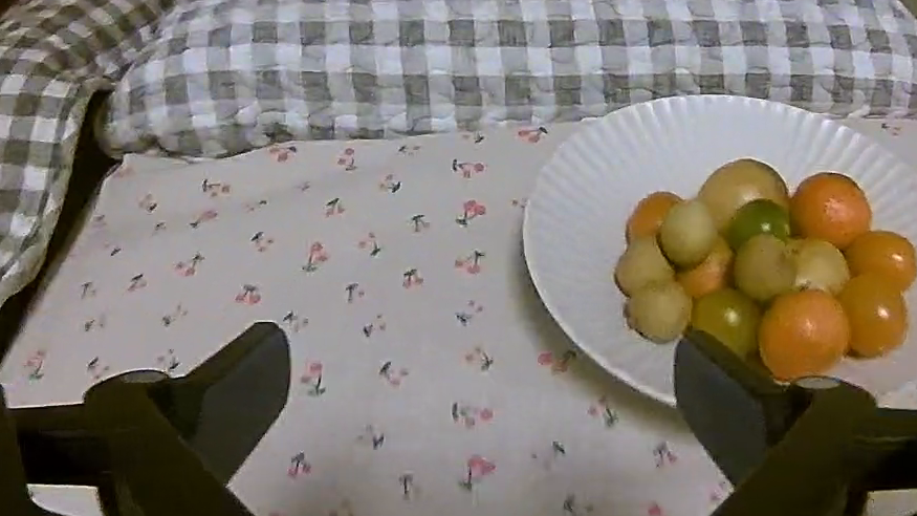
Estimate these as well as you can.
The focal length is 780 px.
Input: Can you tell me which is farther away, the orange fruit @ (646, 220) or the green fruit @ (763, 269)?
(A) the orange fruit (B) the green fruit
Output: A
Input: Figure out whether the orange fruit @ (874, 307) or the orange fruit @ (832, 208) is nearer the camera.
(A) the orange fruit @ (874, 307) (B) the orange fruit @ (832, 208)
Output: A
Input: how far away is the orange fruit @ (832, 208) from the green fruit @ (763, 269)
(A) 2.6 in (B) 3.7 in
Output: A
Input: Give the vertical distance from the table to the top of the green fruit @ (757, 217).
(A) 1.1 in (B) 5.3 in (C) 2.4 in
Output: C
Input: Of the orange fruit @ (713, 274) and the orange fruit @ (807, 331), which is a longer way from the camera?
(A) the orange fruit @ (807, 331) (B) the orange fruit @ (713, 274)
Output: B
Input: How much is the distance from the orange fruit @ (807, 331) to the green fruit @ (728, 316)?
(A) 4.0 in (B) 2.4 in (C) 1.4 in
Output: C
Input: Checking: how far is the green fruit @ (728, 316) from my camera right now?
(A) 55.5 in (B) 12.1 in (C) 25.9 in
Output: B
